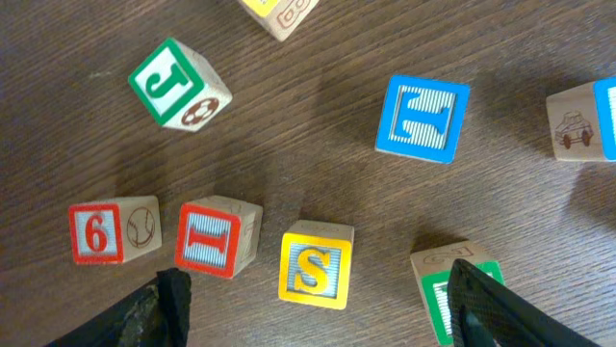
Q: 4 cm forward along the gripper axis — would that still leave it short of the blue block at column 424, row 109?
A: Yes.
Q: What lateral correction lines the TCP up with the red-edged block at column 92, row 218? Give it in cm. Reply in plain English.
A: The horizontal offset in the image from the tool tip to the red-edged block at column 92, row 218 is 10.8 cm to the left.
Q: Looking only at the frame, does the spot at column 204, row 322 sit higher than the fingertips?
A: No.
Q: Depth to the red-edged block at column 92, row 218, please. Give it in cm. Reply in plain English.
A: The range from the camera to the red-edged block at column 92, row 218 is 15.6 cm.
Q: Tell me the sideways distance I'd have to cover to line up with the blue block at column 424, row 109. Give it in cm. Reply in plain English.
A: Centering the tool tip on the blue block at column 424, row 109 calls for a sideways translation of 4.7 cm to the right.
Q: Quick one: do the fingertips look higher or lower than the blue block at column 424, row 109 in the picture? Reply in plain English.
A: The fingertips are lower in the picture.
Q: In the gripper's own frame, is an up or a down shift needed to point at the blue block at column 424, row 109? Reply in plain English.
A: For pointing at the blue block at column 424, row 109, the required vertical shift in the gripper's frame is up.
